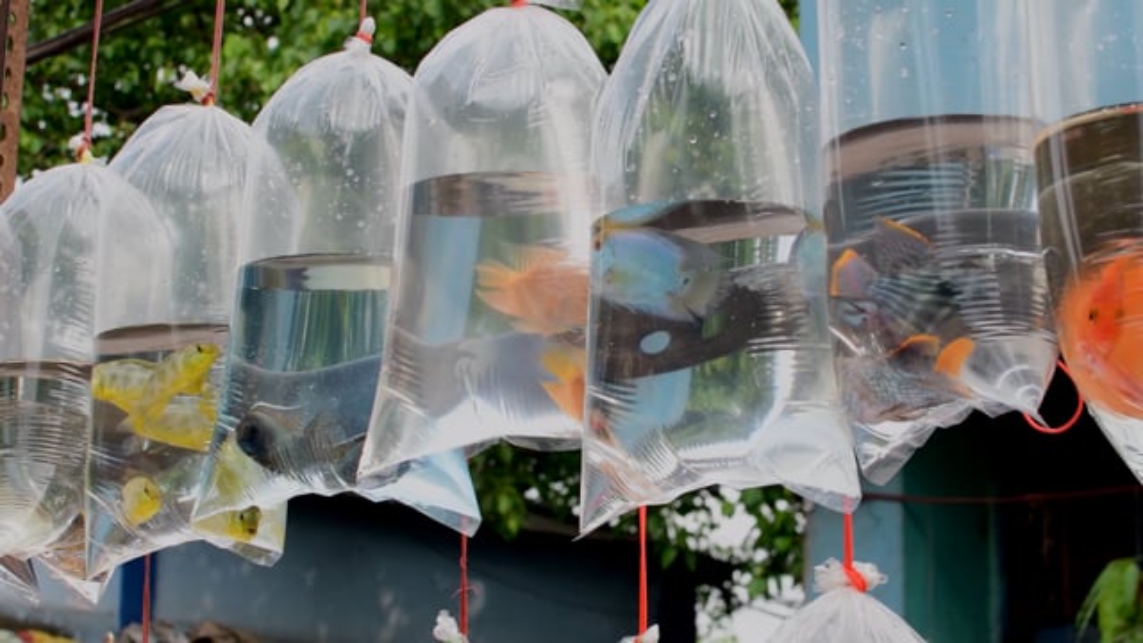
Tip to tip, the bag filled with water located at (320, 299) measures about 0.29 m.
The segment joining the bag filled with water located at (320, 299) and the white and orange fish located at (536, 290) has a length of 0.16 m.
